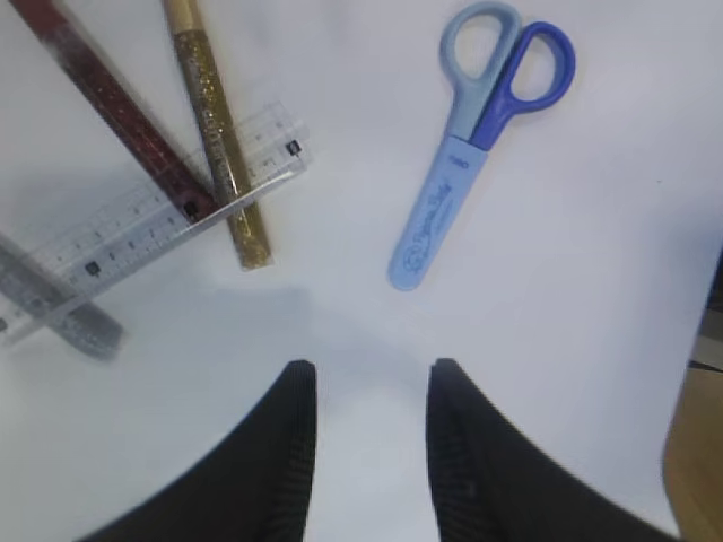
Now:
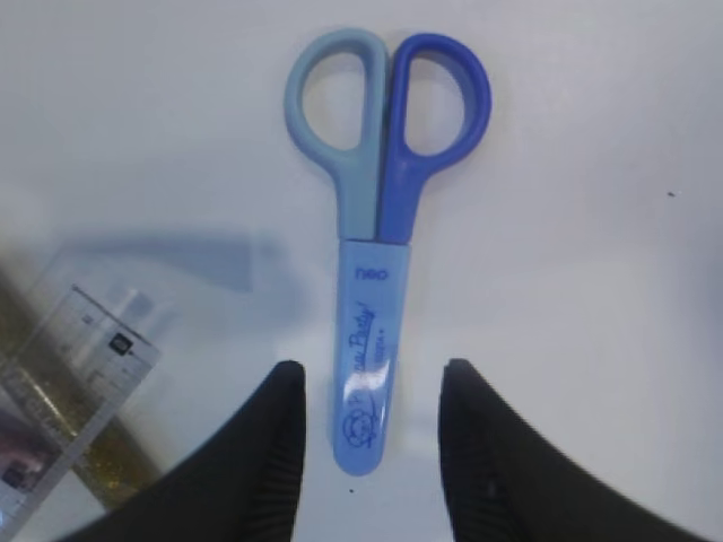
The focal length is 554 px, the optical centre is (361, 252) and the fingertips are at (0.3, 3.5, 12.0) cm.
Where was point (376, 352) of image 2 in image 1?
[443, 214]
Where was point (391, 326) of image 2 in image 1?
[458, 200]
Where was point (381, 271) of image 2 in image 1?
[465, 162]
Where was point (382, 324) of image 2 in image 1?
[453, 197]
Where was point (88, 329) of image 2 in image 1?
[277, 130]
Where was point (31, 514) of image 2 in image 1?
[191, 237]
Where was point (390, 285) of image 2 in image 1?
[467, 173]
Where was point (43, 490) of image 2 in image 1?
[206, 225]
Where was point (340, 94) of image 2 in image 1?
[480, 40]
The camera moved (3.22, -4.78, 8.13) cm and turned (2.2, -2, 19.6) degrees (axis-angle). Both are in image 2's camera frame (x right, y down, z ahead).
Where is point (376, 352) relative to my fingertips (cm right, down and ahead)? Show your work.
Same point in image 1: (443, 214)
Lens distortion: small
With the camera's turn undone = (443, 214) rotated by (-2.2, 2, -19.6) degrees = (448, 206)
Shift in y = 206 - 352 = -146 px
Pixels from centre = 206 - 252 = -46 px
Depth = (focal length * move down - pixels from centre * move ahead) / shift = (554 * (-4.78) - (-46) * 8.13) / (-146) = (-2648.12 - (-373.98)) / (-146) = -2274.14 / (-146) = 15.6 cm
Right of the camera = (x - centre x) * depth / focal length = (376 - 361) * 15.6 / 554 = 0.4 cm
Down from the camera = (y - centre y) * depth / focal length = (352 - 252) * 15.6 / 554 = 2.8 cm
Offset = (right, down, depth) - fingertips = (0.4, 2.8, 15.6) - (0.3, 3.5, 12.0) = (0.1, -0.7, 3.6) cm
Between the fingers? no
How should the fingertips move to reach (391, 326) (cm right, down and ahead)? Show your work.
Same point in image 1: (458, 200)
Lens distortion: small
With the camera's turn undone = (458, 200) rotated by (-2.2, 2, -19.6) degrees = (458, 188)
Shift in y = 188 - 326 = -138 px
Pixels from centre = 188 - 252 = -64 px
Depth = (focal length * move down - pixels from centre * move ahead) / shift = (554 * (-4.78) - (-64) * 8.13) / (-138) = (-2648.12 - (-520.32)) / (-138) = -2127.8 / (-138) = 15.4 cm
Right of the camera = (x - centre x) * depth / focal length = (391 - 361) * 15.4 / 554 = 0.8 cm
Down from the camera = (y - centre y) * depth / focal length = (326 - 252) * 15.4 / 554 = 2.1 cm
Offset = (right, down, depth) - fingertips = (0.8, 2.1, 15.4) - (0.3, 3.5, 12.0) = (0.5, -1.4, 3.4) cm
Between the fingers? no
